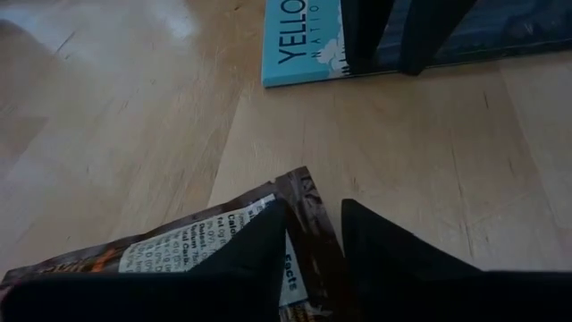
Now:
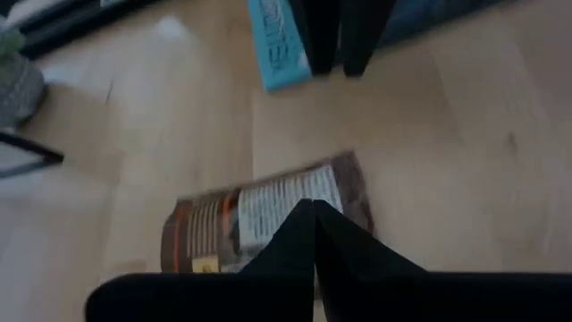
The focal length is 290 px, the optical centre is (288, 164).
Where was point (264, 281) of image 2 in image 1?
on the gripper
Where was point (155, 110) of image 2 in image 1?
[109, 78]
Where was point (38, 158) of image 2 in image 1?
out of view
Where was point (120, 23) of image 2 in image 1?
out of view
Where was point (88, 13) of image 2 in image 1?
out of view
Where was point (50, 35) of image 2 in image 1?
out of view
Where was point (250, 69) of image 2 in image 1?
[249, 57]
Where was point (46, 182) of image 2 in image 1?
out of view
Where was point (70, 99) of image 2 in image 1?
[11, 42]
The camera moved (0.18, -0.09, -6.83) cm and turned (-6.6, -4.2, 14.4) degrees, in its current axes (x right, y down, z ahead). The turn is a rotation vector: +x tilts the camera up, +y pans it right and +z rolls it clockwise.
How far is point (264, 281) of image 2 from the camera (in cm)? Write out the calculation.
Match in image 1: it moves with the camera, so can't triangulate
Estimated depth ≈ 3.5 cm
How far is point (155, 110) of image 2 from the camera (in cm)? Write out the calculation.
Match in image 1: (109, 78)
Lens distortion: small
Corrected for the turn = (109, 78) rotated by (6.6, 4.2, -14.4) degrees = (113, 90)
Parallax in x = 113 − 155 = -42 px
Pixels from centre = 113 − 288 = -175 px
Depth = (focal length × move right − pixels from centre × move ahead) / parallax = (290 × 0.18 − (-175) × (-6.83)) / (-42) = (52.2 − 1195.25) / (-42) = -1143.05 / (-42) = 27.2 cm
